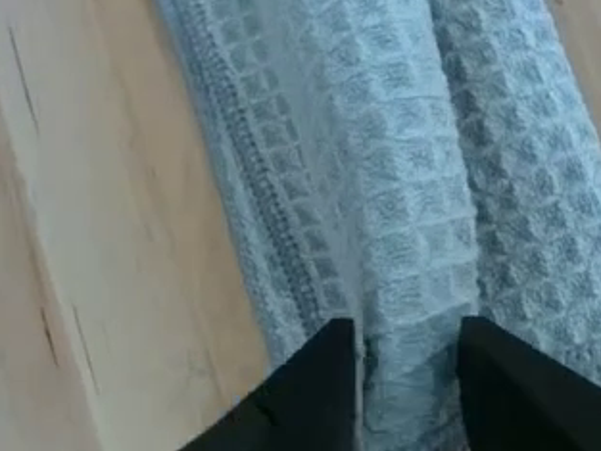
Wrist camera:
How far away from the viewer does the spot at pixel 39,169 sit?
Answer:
19.9 cm
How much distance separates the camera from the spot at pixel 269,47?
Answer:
14.5 cm
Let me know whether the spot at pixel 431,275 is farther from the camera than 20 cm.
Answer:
No
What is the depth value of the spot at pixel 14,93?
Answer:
20.3 cm
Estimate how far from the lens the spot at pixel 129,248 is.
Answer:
18.6 cm
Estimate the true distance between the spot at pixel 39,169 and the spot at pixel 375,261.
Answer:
13.4 cm
